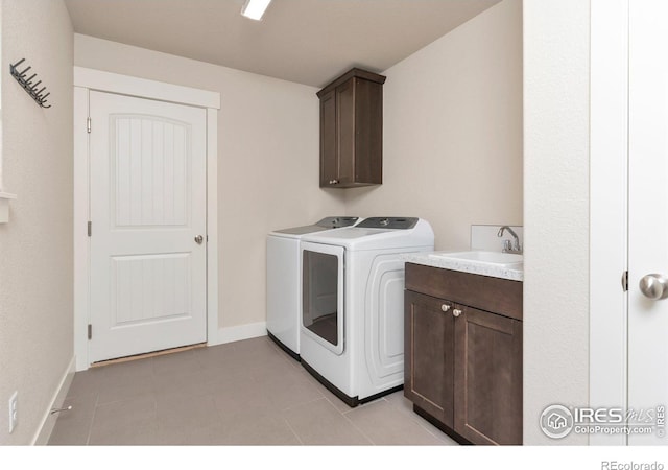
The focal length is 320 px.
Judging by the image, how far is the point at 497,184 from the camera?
201 cm

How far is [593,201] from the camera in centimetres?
106

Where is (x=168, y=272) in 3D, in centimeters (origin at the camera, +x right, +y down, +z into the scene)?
(-136, 31, 267)

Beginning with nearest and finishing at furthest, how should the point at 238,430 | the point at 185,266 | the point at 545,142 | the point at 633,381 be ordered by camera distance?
the point at 633,381
the point at 545,142
the point at 238,430
the point at 185,266

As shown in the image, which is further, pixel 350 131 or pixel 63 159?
pixel 350 131

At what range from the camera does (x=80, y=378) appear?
2240 millimetres

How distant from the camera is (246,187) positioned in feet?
9.73

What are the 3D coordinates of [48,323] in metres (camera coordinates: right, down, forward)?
(-1.47, 0.45, 1.67)

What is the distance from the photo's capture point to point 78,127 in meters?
2.35

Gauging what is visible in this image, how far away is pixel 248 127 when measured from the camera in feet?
9.70

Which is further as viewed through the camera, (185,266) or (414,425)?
(185,266)

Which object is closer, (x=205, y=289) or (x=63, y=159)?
(x=63, y=159)

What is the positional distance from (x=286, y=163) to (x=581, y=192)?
8.15ft

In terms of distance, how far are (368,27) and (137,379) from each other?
2.89 meters

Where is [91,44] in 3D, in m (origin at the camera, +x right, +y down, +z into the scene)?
(-1.77, -1.39, 2.37)

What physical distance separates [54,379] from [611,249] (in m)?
2.63

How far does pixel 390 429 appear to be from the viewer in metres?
1.68

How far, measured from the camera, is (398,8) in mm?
2031

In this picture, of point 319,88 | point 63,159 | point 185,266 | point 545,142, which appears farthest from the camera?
point 319,88

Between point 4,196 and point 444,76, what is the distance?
248 cm

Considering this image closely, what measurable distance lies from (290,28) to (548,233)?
2085 millimetres

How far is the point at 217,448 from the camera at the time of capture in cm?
115

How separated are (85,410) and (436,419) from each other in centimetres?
195
